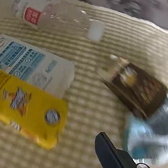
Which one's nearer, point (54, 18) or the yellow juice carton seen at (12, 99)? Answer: the yellow juice carton seen at (12, 99)
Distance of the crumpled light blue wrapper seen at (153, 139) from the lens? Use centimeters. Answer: 15.2 cm
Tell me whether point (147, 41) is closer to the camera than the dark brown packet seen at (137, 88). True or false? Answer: false
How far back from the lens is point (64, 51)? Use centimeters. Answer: 23.1 cm
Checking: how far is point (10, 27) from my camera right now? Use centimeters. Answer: 25.2 cm
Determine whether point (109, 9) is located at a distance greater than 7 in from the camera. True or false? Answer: true
